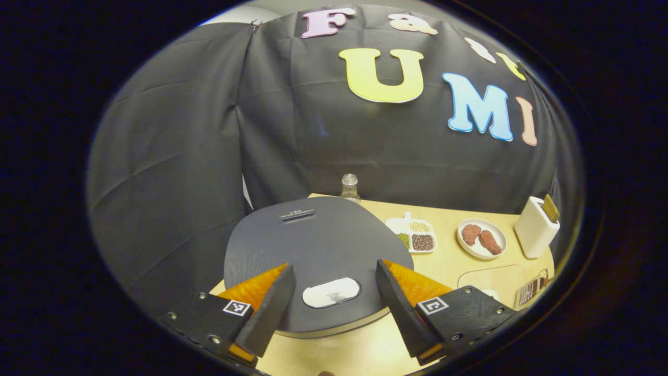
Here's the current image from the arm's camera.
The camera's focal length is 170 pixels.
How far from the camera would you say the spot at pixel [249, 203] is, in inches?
29 inches
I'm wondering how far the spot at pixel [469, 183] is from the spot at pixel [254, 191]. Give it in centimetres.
97 centimetres
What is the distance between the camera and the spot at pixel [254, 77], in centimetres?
52 centimetres
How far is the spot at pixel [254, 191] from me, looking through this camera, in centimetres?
73 centimetres
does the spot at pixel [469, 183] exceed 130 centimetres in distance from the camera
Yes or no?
no
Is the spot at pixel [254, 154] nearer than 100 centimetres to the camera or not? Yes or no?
yes
